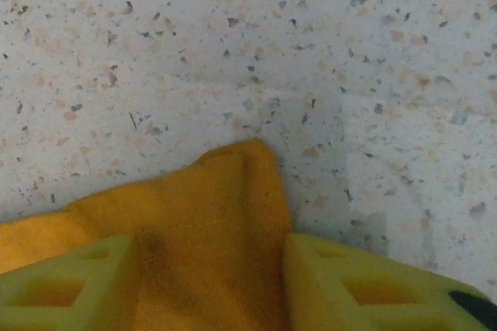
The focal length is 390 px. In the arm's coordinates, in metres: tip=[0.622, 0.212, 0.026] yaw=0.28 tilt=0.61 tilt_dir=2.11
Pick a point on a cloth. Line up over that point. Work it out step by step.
Cloth: at (209, 223)
Going straight down, the gripper lands at: (212, 251)
Offset right in the picture ≈ -0.001 m
Offset up in the picture ≈ 0.007 m
Picture right, in the arm's axes = (cos(yaw), sin(yaw)) = (cos(0.28), sin(0.28)) = (0.961, 0.276)
Picture up, in the arm's axes = (-sin(yaw), cos(yaw)) = (-0.276, 0.961)
Move = offset right × picture right + offset up × picture up = -0.001 × (0.961, 0.276) + 0.007 × (-0.276, 0.961) = (-0.003, 0.006) m
New position = tip + move = (0.622, 0.212) + (-0.003, 0.006) = (0.619, 0.218) m
Length of the move = √((-0.003)² + 0.006²) = 0.007 m
Lined up before moving (within 0.02 m)? 0.007 < 0.02, so yes
